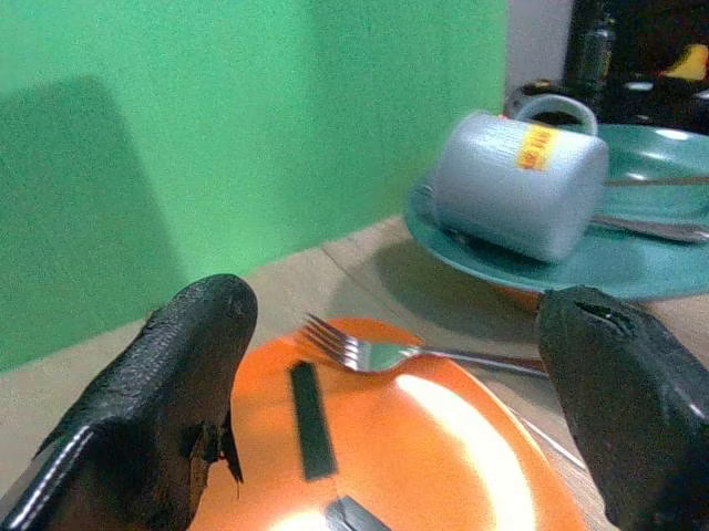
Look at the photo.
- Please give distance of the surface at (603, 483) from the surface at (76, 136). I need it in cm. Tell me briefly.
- Around 34.6 cm.
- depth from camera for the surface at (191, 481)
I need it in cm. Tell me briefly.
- Looks like 7.1 cm.
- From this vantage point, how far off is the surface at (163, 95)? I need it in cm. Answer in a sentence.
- The camera is 31.7 cm from the surface at (163, 95).
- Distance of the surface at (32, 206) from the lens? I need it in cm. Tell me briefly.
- About 30.6 cm from the camera.
